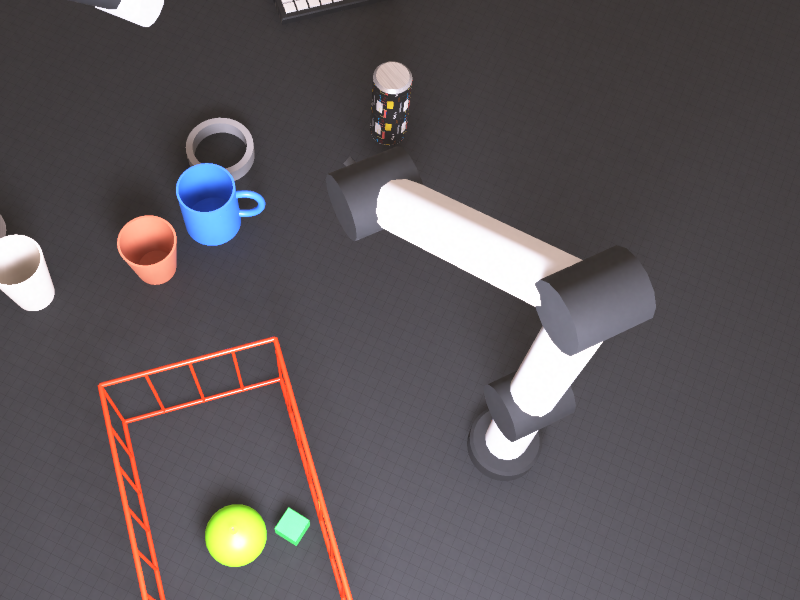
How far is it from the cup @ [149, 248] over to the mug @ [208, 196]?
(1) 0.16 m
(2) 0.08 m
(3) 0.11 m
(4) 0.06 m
(3)
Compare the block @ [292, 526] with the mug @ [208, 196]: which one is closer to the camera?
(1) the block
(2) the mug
(1)
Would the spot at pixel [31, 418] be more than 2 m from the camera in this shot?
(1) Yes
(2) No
(2)
